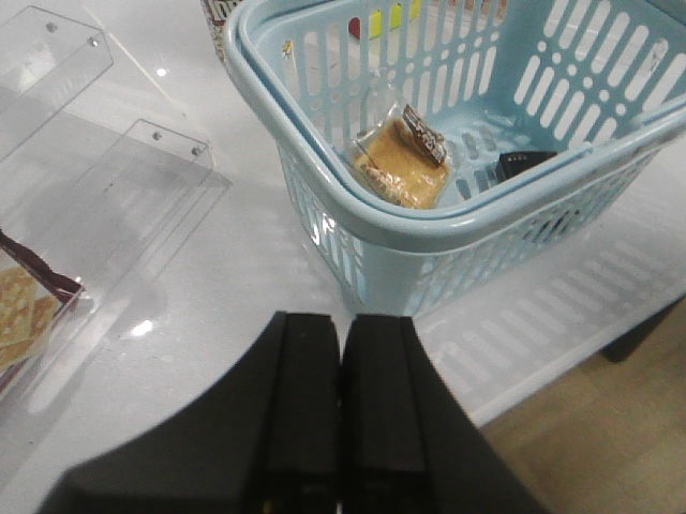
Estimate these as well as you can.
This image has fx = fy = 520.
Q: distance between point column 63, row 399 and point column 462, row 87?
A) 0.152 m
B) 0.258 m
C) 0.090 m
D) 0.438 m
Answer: D)
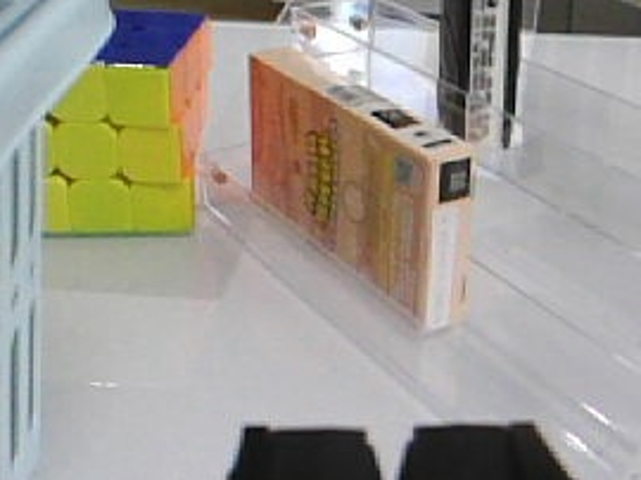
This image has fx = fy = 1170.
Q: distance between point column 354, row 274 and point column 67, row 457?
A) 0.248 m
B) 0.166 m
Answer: B)
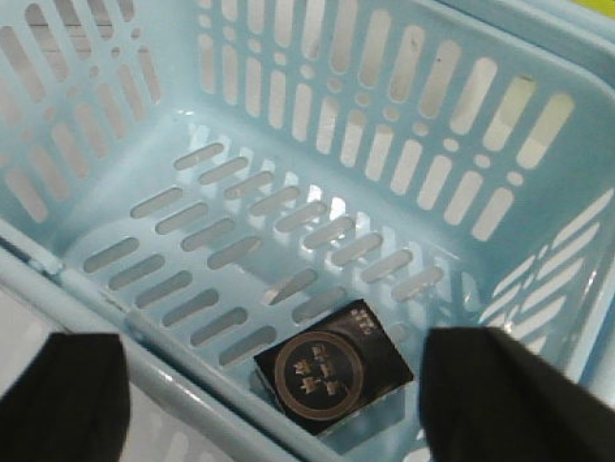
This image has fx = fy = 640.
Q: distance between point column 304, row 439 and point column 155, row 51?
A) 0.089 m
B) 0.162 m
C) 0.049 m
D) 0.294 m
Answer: D)
